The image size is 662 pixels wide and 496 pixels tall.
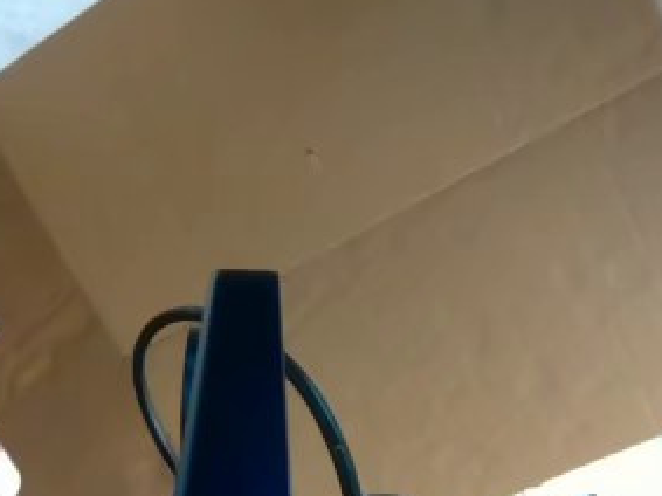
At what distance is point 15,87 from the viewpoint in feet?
3.128

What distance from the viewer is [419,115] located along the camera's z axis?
0.917 metres

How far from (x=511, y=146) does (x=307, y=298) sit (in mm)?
303

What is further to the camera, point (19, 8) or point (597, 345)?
point (597, 345)

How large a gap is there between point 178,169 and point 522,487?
1.987 ft

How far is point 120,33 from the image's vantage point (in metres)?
0.929

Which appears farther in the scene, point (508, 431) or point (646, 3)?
point (508, 431)

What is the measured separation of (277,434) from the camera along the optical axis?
8.7cm

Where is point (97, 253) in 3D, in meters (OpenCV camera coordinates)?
(-0.314, 0.008, 0.990)

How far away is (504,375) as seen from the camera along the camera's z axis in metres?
0.978

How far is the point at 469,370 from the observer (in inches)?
38.60

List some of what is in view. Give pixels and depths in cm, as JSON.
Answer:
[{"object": "brown cardboard wall", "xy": [419, 181], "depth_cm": 93.4}]

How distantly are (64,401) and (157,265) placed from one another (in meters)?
0.232

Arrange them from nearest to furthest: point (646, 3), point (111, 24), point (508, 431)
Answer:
point (646, 3) < point (111, 24) < point (508, 431)

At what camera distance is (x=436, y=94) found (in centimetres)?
91.1

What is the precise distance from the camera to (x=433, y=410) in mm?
996

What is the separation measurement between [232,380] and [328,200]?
857 millimetres

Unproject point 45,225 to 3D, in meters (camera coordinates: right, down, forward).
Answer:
(-0.385, -0.030, 0.989)
